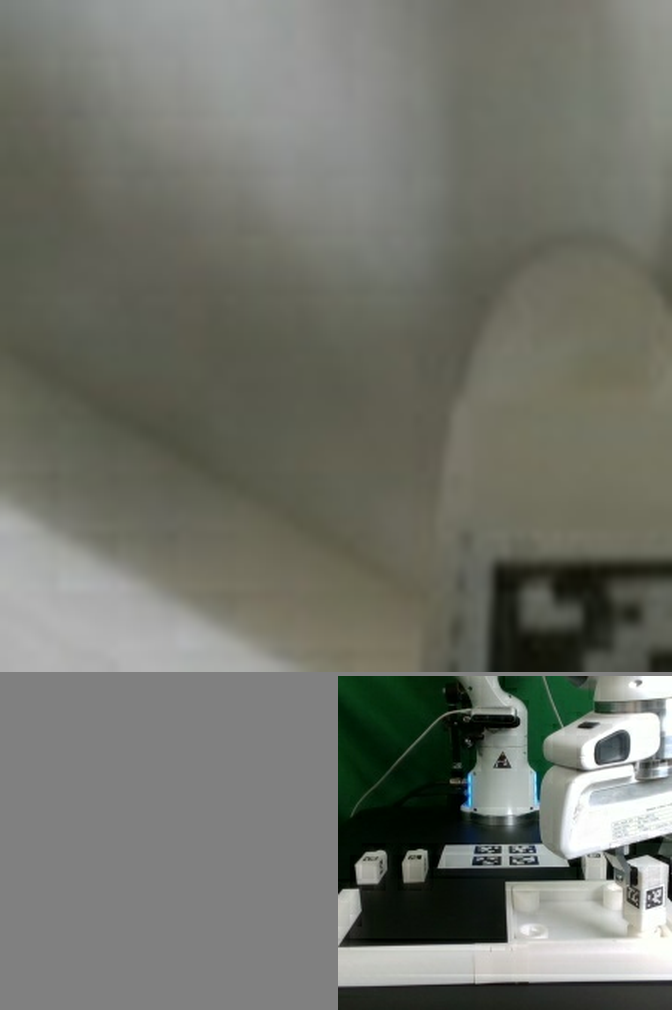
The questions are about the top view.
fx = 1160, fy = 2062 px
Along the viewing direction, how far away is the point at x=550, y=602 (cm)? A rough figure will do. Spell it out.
Nine centimetres.

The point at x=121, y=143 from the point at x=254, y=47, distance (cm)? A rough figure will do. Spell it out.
Two centimetres.

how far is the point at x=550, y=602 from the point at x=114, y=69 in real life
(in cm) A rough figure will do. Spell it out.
Nine centimetres.

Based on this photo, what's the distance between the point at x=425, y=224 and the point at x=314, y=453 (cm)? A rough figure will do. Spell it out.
Two centimetres.

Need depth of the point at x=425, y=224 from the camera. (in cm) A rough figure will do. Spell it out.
Sixteen centimetres.

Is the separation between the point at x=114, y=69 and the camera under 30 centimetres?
Yes.

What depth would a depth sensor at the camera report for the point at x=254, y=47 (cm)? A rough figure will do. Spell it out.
Sixteen centimetres.

